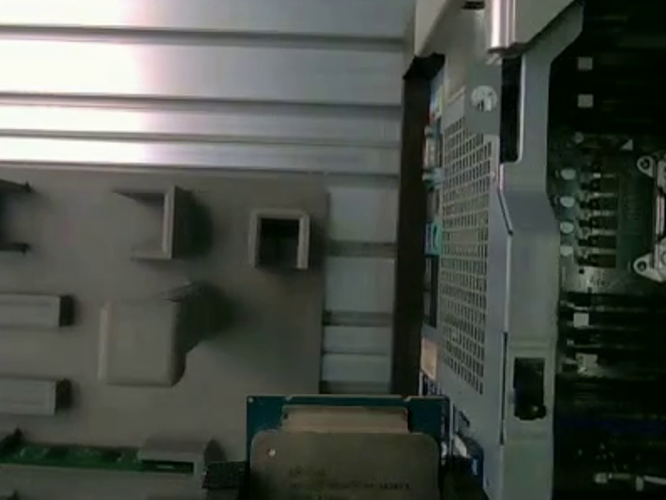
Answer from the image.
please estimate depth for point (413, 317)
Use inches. roughly 14.5 in
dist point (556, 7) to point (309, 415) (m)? roughly 0.155 m
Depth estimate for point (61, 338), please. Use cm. roughly 37.0 cm
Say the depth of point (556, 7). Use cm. roughly 21.8 cm
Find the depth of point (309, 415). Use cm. roughly 15.6 cm
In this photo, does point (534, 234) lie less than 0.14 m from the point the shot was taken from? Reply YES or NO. NO
